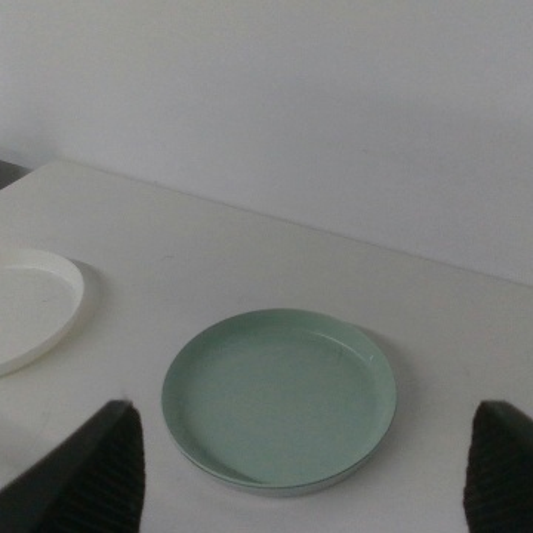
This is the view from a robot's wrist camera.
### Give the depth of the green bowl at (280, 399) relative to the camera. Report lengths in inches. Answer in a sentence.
The camera is separated from the green bowl at (280, 399) by 21.0 inches.

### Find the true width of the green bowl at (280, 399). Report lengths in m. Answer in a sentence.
The real-world width of the green bowl at (280, 399) is close to 0.182 meters.

